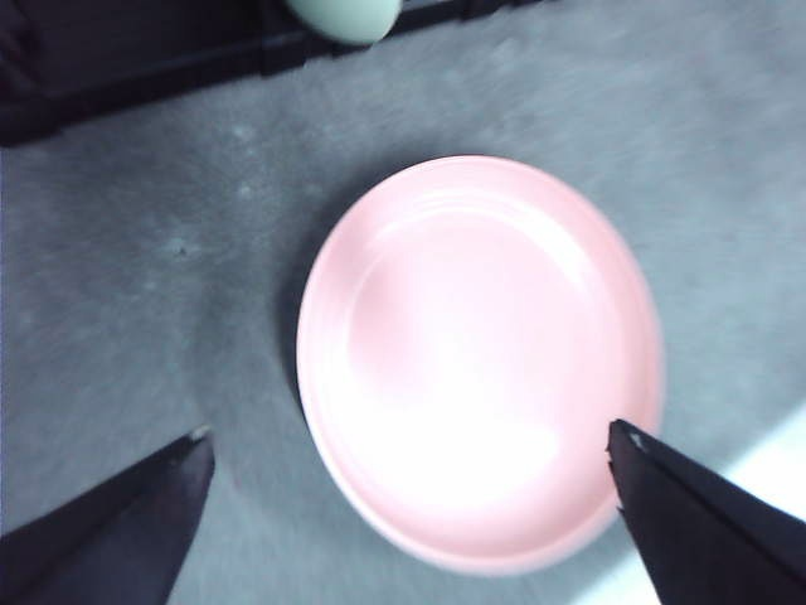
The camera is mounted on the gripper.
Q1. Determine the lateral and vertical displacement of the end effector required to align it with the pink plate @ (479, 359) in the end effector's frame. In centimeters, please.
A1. right by 4 and down by 7

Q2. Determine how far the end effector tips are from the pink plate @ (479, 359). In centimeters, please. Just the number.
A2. 19

